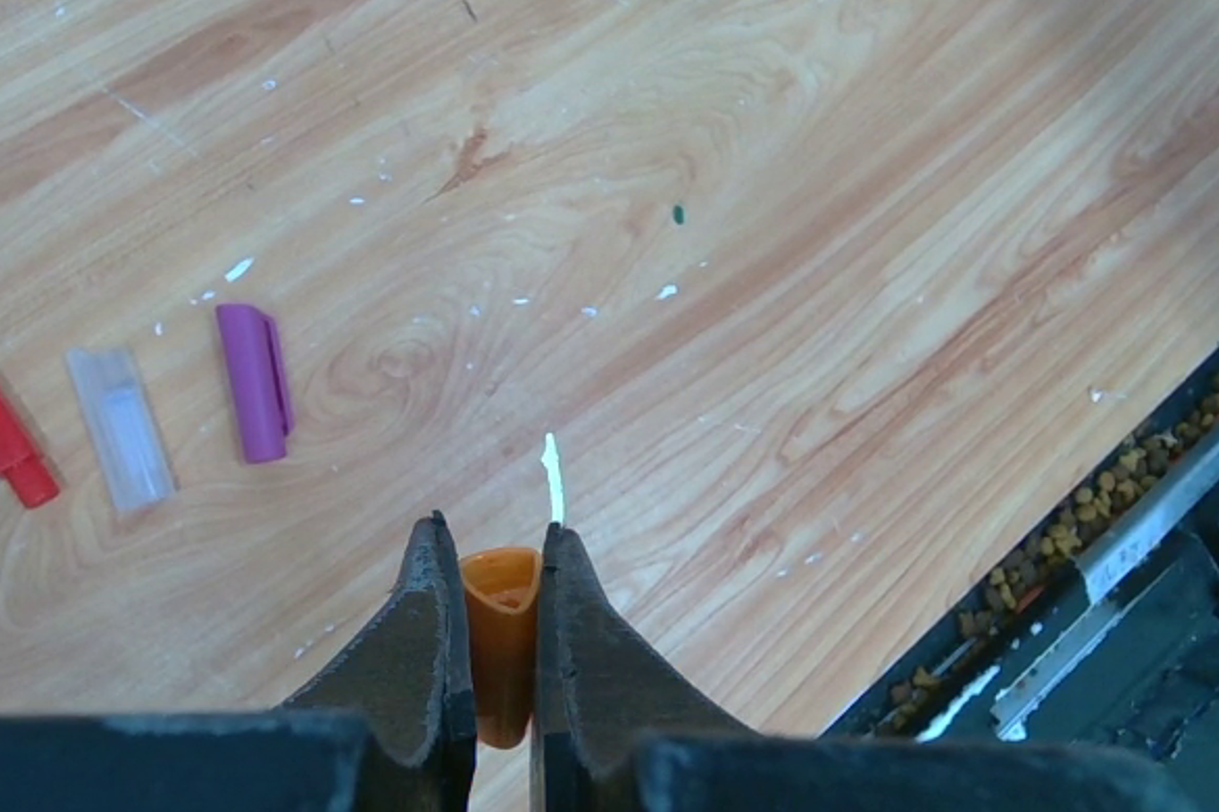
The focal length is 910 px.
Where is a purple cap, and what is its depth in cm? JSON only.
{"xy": [246, 325], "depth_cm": 23.3}
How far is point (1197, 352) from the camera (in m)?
0.328
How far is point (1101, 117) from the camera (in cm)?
32.7
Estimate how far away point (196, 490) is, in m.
0.237
